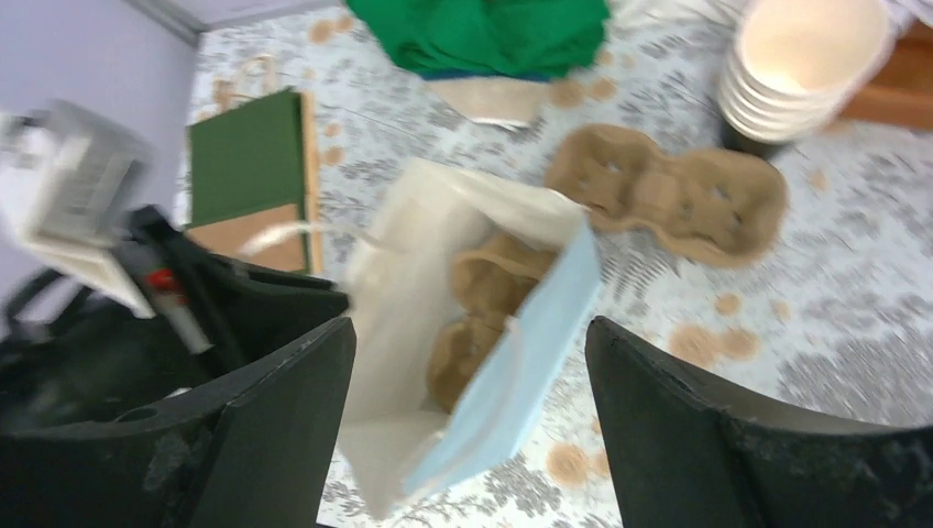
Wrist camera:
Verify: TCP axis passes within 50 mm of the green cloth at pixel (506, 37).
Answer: No.
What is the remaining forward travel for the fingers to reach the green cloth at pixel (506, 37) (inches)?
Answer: About 16.8 in.
